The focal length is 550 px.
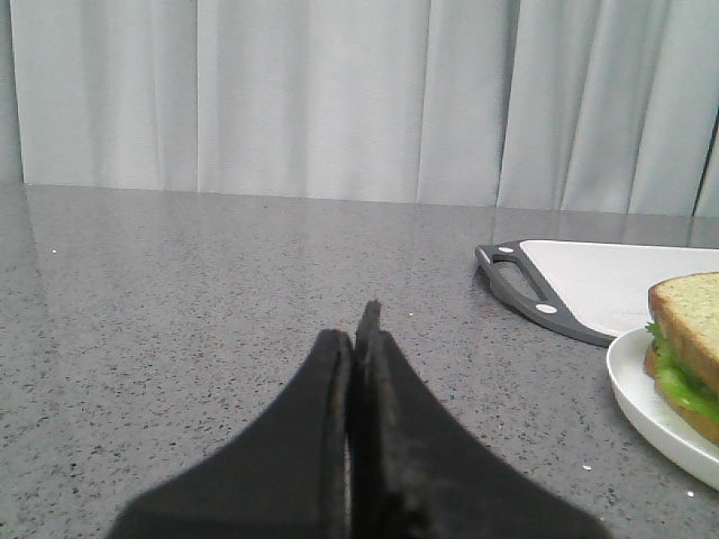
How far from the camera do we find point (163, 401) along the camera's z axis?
0.30 m

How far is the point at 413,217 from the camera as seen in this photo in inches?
28.38

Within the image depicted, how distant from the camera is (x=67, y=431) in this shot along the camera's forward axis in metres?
0.27

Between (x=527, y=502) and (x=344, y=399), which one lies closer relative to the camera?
(x=527, y=502)

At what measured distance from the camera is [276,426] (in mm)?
79

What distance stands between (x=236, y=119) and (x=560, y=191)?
46.9 centimetres

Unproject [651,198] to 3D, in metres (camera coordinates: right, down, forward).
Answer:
(0.416, -0.066, 0.794)

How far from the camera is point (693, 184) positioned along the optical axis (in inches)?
31.00

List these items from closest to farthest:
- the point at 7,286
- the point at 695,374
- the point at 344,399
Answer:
1. the point at 344,399
2. the point at 695,374
3. the point at 7,286

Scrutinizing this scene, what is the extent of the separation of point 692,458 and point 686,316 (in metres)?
0.08

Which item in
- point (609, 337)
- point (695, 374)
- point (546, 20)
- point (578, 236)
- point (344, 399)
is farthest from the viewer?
point (546, 20)

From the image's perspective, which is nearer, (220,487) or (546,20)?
(220,487)

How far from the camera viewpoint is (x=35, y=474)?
24.3 centimetres

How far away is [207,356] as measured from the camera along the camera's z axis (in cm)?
34.8

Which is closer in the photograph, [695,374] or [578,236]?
[695,374]

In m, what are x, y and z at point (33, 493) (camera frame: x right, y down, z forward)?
(-0.137, 0.104, 0.232)

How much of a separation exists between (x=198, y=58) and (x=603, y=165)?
0.58m

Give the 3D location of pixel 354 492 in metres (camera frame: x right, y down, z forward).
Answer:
(-0.001, 0.044, 0.099)

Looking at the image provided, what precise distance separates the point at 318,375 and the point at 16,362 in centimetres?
31.0

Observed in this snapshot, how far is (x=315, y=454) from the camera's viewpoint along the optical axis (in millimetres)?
70

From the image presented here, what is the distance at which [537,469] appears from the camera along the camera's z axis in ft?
0.85

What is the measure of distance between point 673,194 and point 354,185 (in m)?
0.46

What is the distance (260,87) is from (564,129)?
42.1 centimetres
